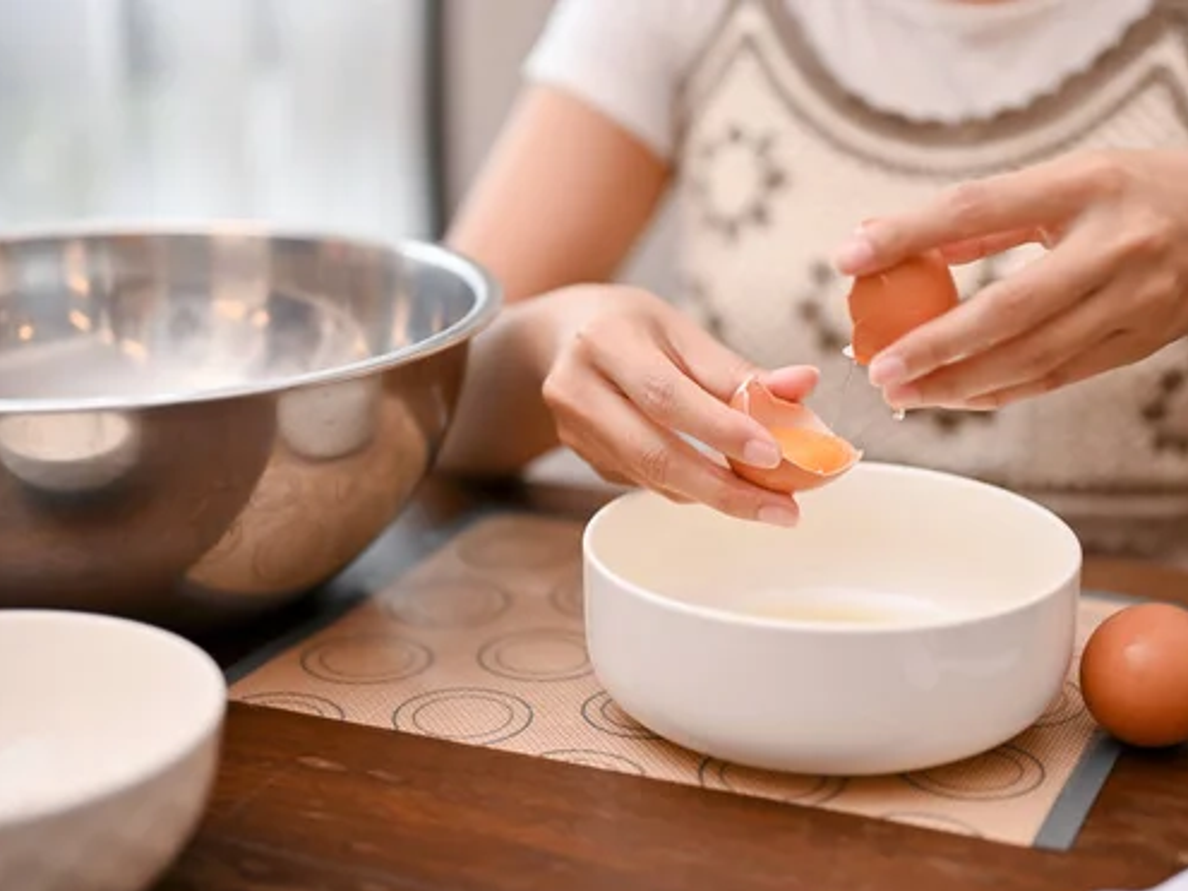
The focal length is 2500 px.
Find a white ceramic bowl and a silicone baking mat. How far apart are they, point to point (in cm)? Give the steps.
White ceramic bowl: pixel (838, 623), depth ≈ 83.5 cm
Silicone baking mat: pixel (555, 709), depth ≈ 85.5 cm
Gap across the image ≈ 10.0 cm
Depth gap = 85.5 - 83.5 = 2.0 cm
Total distance = √(gap across the image² + depth gap²) = √(10.0² + 2.0²) = 10.2 cm
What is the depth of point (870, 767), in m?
0.791
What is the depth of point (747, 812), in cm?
78.4
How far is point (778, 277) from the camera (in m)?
1.199
